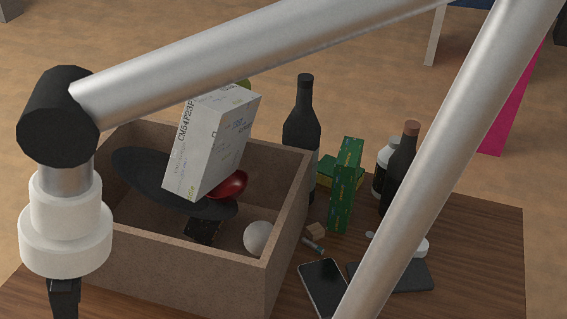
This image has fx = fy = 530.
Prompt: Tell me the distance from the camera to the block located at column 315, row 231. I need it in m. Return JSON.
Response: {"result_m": 1.063}

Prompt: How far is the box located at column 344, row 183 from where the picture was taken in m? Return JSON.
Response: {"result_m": 1.007}

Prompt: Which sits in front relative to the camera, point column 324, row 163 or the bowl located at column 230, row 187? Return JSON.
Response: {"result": "bowl located at column 230, row 187"}

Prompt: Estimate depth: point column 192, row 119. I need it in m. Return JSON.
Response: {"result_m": 0.829}

